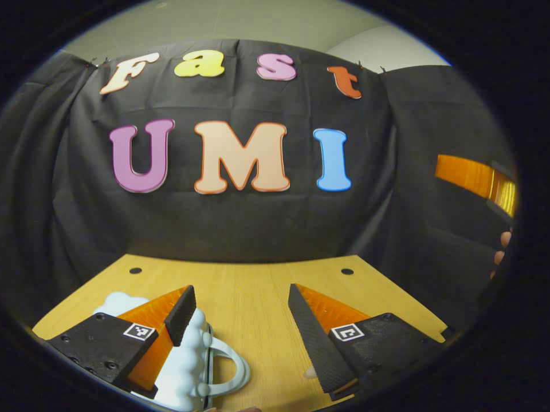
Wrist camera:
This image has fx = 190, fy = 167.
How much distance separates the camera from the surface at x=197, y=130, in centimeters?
52.4 centimeters, roughly.
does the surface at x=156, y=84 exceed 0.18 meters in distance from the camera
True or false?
true
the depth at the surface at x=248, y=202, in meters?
Looks like 0.618 meters.
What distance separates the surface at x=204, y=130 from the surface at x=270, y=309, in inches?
My estimate is 25.6 inches.
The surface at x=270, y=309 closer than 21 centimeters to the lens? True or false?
false
